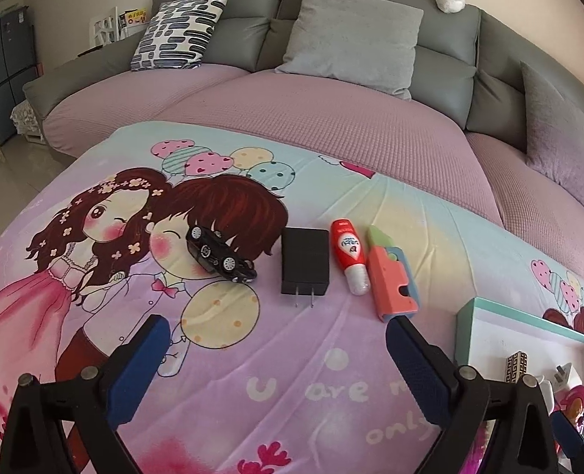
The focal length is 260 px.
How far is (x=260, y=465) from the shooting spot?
0.407ft

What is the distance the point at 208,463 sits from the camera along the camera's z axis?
0.12m

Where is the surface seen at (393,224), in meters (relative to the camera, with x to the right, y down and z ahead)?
(0.114, -0.014, 0.278)

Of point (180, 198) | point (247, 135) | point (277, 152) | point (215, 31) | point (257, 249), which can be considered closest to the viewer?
point (257, 249)

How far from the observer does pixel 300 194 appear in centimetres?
29.5

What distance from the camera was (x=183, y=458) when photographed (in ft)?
0.39

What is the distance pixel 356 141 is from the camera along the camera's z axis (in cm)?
42.2

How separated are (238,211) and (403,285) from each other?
0.582 feet

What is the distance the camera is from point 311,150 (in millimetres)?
397

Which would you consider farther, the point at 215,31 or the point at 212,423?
the point at 215,31

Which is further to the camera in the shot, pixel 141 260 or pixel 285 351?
pixel 141 260

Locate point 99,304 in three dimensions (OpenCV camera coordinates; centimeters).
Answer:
(-17.5, 6.1, 18.5)

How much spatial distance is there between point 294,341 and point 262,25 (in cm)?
108.5

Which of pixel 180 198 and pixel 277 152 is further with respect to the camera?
pixel 277 152

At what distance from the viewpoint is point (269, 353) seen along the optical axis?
18.2cm

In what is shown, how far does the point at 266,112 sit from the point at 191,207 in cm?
30.1

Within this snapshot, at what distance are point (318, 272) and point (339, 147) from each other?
0.891 feet

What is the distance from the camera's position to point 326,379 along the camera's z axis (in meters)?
0.17

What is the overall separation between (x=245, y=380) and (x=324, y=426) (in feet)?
0.22

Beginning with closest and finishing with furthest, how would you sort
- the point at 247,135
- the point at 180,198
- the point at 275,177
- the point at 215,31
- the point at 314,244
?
the point at 314,244
the point at 180,198
the point at 275,177
the point at 247,135
the point at 215,31

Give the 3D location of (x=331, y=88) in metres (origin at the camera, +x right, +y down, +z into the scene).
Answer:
(0.105, -0.380, 0.588)

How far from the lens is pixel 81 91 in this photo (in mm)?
688

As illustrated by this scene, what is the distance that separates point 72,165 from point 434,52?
1.06 meters
